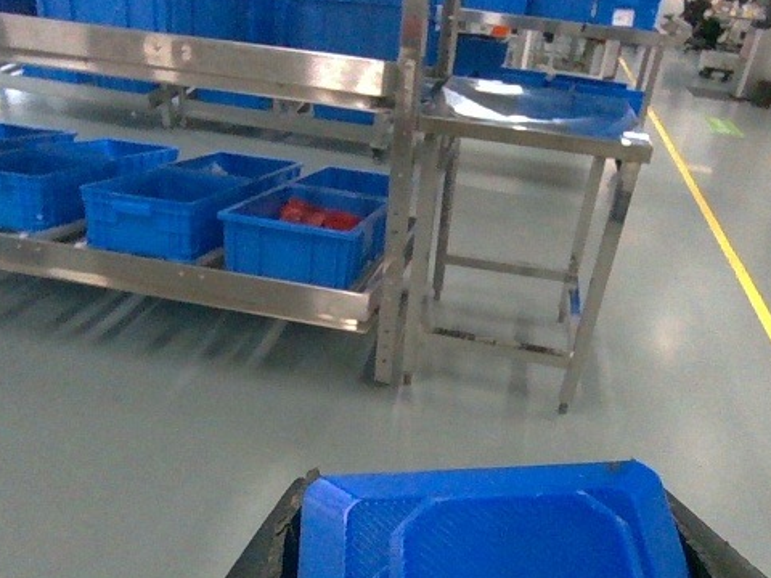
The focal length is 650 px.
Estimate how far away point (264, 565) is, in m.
0.071
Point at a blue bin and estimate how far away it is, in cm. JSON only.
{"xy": [270, 248], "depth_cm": 162.4}
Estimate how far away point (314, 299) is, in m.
1.651
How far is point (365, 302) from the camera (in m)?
1.636
